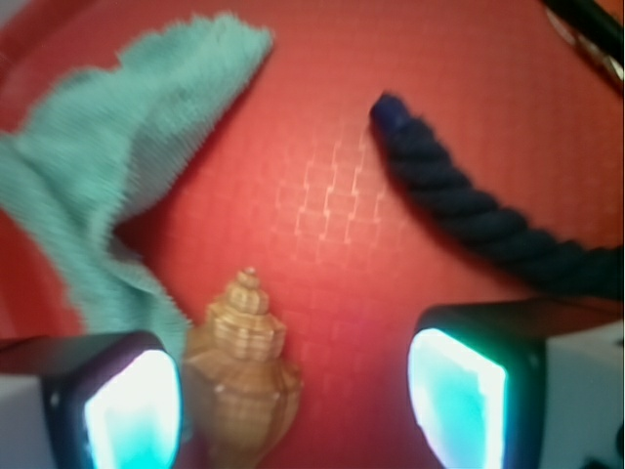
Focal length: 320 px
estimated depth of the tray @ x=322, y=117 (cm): 11.7
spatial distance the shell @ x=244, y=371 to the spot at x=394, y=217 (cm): 6.7
